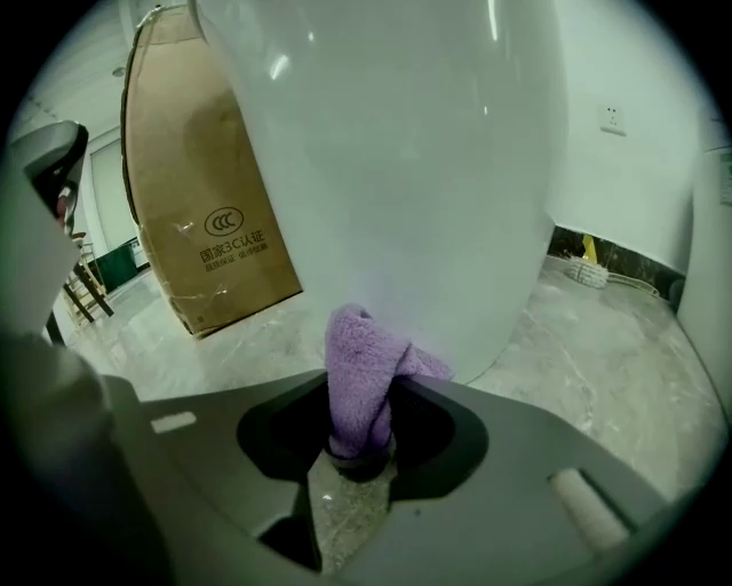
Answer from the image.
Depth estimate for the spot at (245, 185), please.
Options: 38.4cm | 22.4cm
22.4cm

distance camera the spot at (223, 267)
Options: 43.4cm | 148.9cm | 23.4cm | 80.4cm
23.4cm

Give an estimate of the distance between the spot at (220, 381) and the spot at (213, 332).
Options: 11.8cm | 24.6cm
11.8cm

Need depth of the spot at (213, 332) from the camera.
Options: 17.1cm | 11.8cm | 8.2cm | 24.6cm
24.6cm

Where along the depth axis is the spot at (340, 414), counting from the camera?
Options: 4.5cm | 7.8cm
7.8cm

